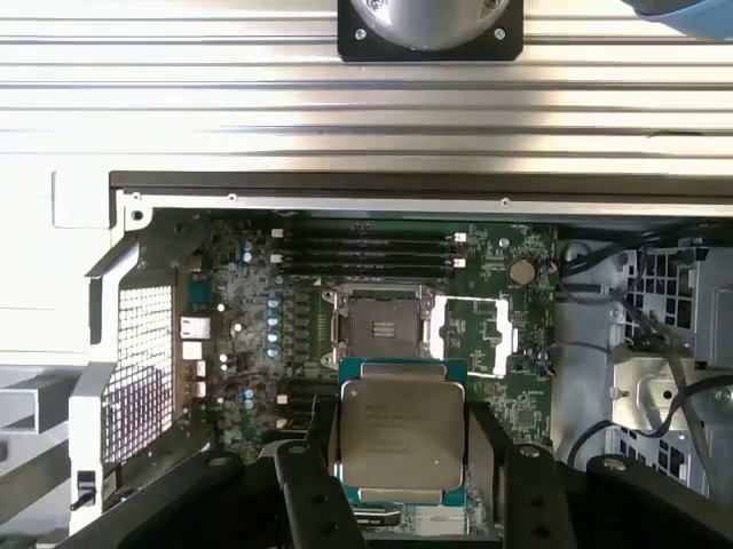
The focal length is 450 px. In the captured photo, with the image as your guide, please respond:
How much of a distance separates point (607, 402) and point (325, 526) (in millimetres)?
288

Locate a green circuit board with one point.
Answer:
(246, 344)

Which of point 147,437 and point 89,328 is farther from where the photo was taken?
point 147,437

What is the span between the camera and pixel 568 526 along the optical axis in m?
0.08

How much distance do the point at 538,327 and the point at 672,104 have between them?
0.743ft

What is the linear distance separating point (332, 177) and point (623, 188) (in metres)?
0.15

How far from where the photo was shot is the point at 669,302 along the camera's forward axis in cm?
32.7

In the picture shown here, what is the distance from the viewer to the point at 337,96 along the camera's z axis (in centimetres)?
39.7

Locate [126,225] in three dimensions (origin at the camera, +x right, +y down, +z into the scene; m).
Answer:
(-0.126, -0.028, 0.235)

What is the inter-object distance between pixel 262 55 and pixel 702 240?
1.240ft

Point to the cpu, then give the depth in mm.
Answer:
(401, 430), 157 mm

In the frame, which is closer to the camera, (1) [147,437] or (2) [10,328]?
(1) [147,437]

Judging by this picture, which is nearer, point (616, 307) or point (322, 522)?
point (322, 522)

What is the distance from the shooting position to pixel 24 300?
0.41 meters

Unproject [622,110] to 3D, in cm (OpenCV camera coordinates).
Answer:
(22.1, -14.7, 38.9)

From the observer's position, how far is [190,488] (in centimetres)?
9.2

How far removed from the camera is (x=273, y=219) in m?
0.37

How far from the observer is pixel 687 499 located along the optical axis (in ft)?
0.30

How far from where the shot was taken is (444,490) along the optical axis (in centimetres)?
15.7
